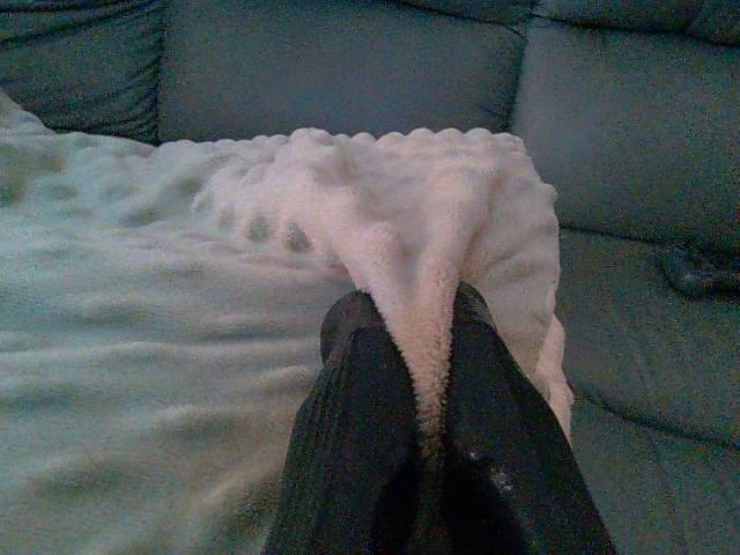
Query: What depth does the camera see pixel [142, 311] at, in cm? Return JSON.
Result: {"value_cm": 10.0}
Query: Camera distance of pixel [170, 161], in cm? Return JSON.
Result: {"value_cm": 17.1}
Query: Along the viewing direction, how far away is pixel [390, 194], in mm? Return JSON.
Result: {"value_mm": 138}
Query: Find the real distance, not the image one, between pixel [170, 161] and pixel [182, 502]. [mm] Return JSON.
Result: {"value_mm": 133}
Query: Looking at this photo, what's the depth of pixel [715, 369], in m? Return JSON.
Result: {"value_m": 0.464}
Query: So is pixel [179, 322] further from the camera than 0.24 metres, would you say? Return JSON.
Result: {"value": false}
